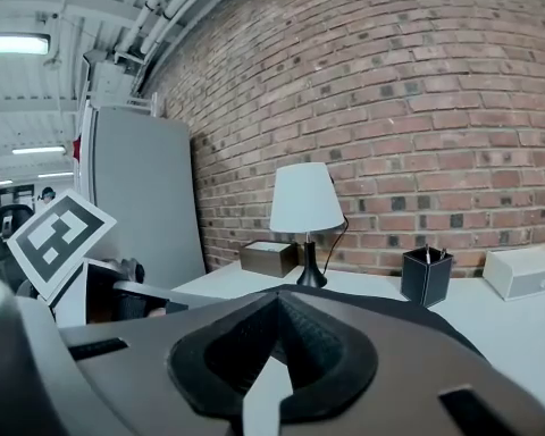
Depth check: is point (x=219, y=83) in front of the lamp seen at (x=304, y=198) from the camera's point of view?
No.
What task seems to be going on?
Possibly handling items on a desk
Say the depth of point (x=274, y=225).
Approx. 47.2cm.
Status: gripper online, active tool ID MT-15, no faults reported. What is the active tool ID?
MT-15
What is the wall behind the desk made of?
The wall seems to be made of bricks.
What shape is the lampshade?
The lampshade is a tapered cylinder, narrower at the top.
